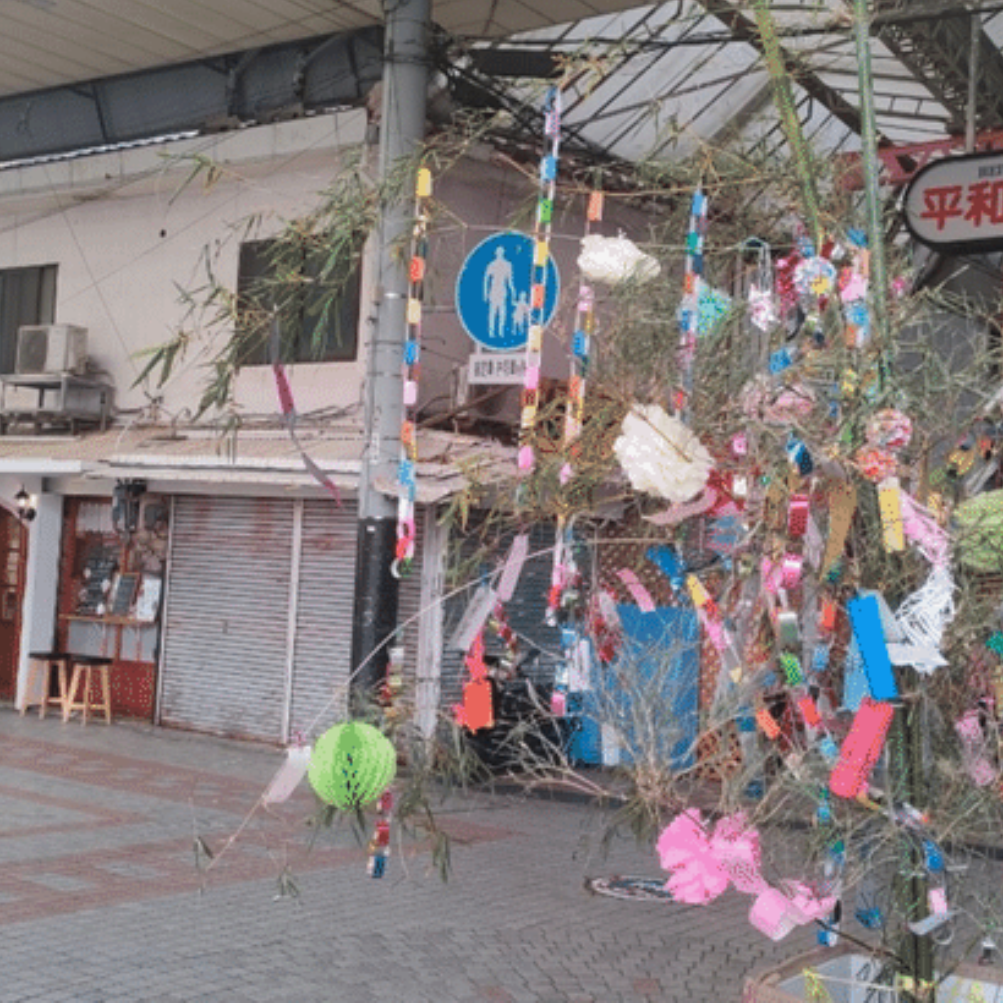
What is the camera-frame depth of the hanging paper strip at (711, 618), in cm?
355.5
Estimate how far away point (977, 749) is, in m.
3.46
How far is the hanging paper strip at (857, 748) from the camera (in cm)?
314.1
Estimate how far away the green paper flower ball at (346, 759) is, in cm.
355.9
